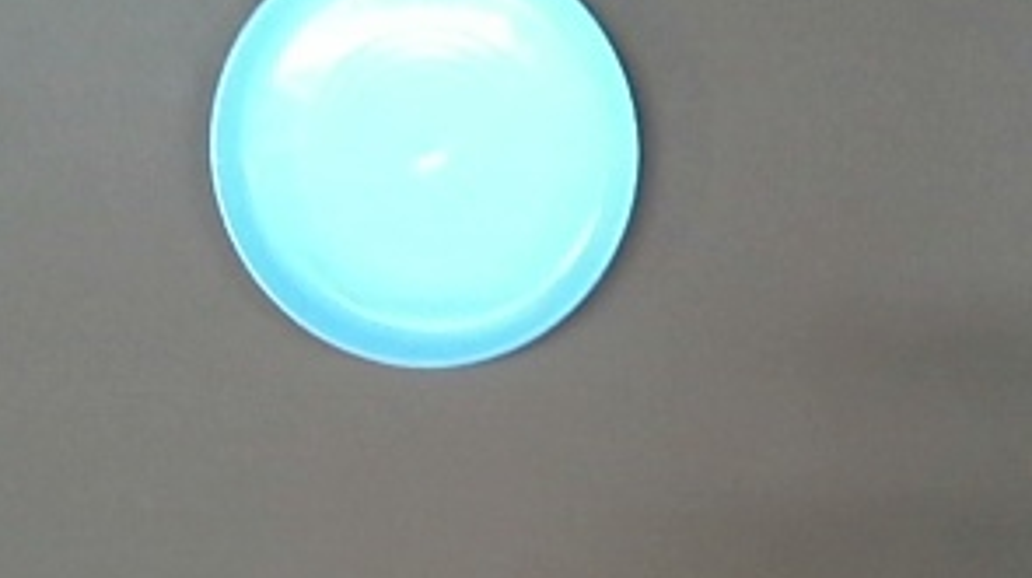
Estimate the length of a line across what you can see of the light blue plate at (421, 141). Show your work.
Actual span ≈ 18.5 cm
Edges: (211, 148), (638, 148)
Span in pixels = 638 - 211 = 427 px
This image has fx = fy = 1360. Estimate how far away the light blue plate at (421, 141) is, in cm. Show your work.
Depth = focal length · actual span / span in pixels = 1360 · 18.5 / 427 = 58.9 cm
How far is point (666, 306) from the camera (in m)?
0.61
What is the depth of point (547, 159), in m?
0.60
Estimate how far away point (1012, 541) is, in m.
0.63
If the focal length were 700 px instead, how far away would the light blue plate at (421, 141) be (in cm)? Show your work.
Depth = focal length · actual span / span in pixels = 700 · 18.5 / 427 = 30.3 cm
